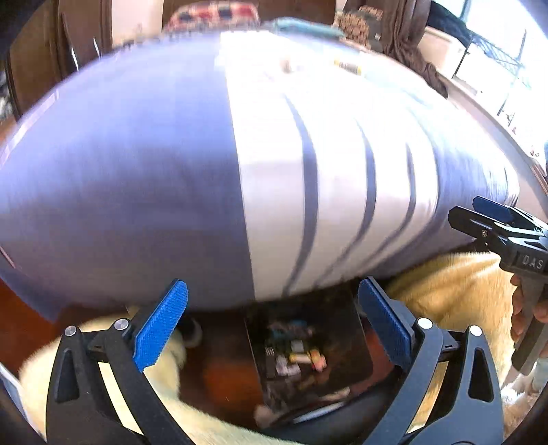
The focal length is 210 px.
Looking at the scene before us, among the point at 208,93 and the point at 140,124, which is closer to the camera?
the point at 140,124

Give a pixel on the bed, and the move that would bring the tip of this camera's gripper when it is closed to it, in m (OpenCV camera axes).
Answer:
[171, 170], offset (-0.066, -0.067, -0.009)

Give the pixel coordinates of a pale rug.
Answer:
(451, 284)

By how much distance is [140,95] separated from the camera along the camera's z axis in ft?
0.529

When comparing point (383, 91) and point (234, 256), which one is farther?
point (383, 91)

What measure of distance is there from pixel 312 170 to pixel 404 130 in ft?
0.406

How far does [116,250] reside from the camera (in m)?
0.131

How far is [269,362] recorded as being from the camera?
0.418 meters

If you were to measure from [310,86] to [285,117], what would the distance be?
0.087 meters

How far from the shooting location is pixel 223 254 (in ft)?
0.532

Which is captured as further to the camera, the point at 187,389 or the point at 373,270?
the point at 187,389

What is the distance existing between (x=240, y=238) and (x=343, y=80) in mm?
248

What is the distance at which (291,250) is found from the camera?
180 millimetres

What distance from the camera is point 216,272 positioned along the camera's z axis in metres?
0.184

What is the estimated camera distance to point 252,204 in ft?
0.465

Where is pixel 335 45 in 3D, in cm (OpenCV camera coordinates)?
(26.8, -77.3, 66.2)

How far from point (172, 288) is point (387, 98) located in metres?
0.302

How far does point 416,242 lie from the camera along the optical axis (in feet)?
0.798

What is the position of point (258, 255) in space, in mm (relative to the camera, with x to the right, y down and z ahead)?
(-13, 29, 175)
